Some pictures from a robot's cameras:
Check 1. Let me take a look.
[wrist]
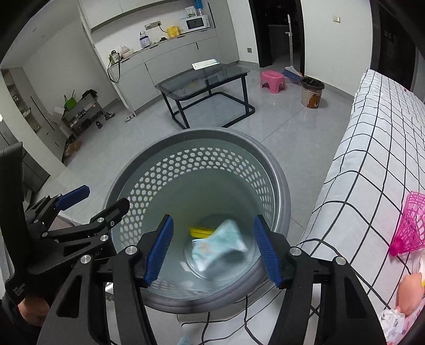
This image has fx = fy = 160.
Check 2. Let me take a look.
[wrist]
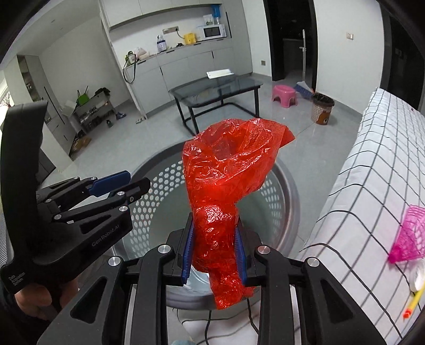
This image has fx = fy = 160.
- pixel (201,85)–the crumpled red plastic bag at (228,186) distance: 153.1 centimeters.
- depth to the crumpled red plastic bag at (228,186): 10.5 centimeters.
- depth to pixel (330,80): 143.5 centimeters.
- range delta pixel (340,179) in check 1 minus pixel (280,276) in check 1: 8.3 centimeters.
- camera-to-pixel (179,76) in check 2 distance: 191.0 centimeters.
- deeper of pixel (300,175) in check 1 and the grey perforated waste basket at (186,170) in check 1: Pixel (300,175) in check 1.
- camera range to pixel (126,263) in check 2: 6.6 centimeters.
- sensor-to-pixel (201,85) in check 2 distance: 133.8 centimeters.
